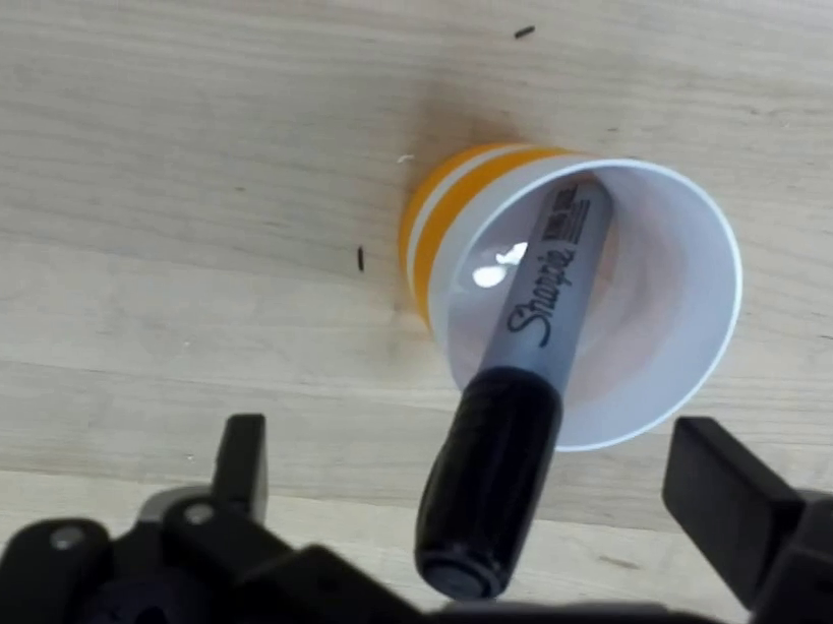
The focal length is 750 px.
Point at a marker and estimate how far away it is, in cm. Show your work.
Location: (504, 425)
Edges: (477, 374), (563, 402)
Apparent size = √((563 − 477)² + (402 − 374)²) = 90 px
Actual size ≈ 2.0 cm
Distance from the camera = focal length × actual size / apparent size = 750 × 2.0 / 90 = 16.7 cm
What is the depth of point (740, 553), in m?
0.133
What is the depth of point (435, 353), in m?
0.267
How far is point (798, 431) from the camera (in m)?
0.293
